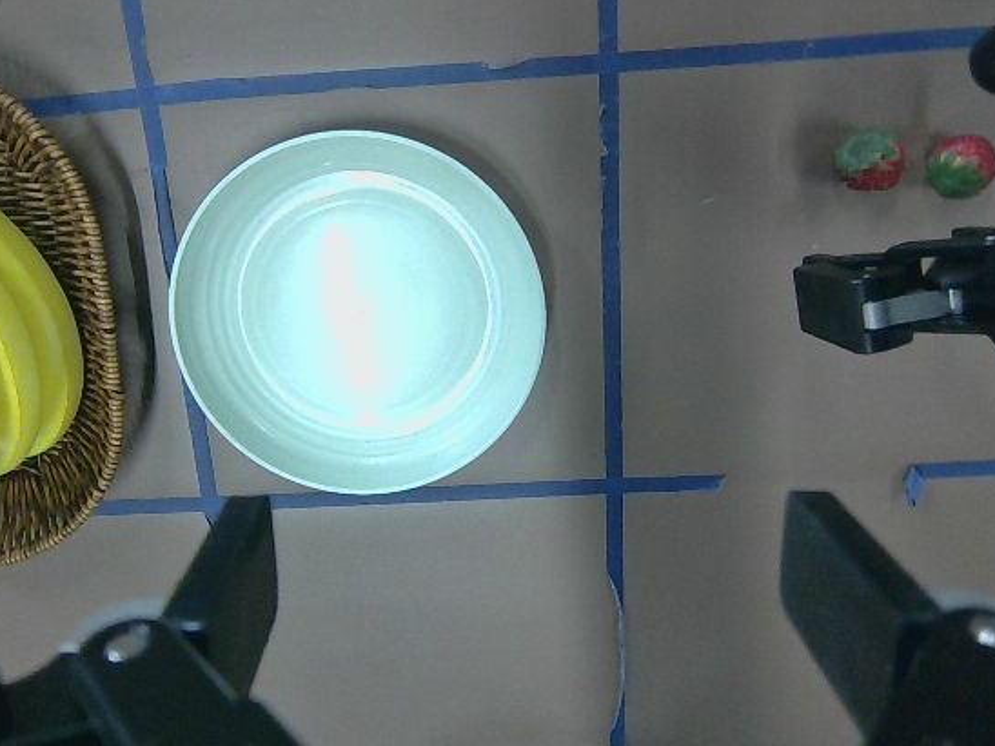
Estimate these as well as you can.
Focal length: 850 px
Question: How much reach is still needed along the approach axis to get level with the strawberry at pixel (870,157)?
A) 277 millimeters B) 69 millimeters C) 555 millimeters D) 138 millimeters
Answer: A

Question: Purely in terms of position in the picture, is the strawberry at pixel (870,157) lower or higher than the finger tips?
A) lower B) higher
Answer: B

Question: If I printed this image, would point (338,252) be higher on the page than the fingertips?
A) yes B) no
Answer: A

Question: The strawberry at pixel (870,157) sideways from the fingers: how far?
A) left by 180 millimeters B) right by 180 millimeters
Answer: B

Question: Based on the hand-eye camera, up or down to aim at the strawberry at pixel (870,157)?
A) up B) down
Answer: A

